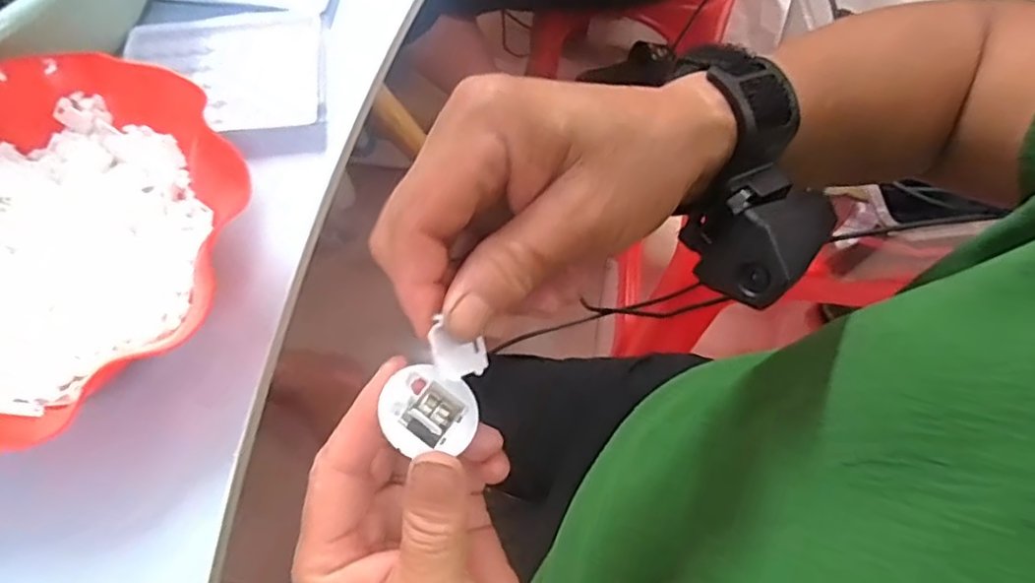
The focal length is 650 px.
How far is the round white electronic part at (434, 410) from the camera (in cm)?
22.1
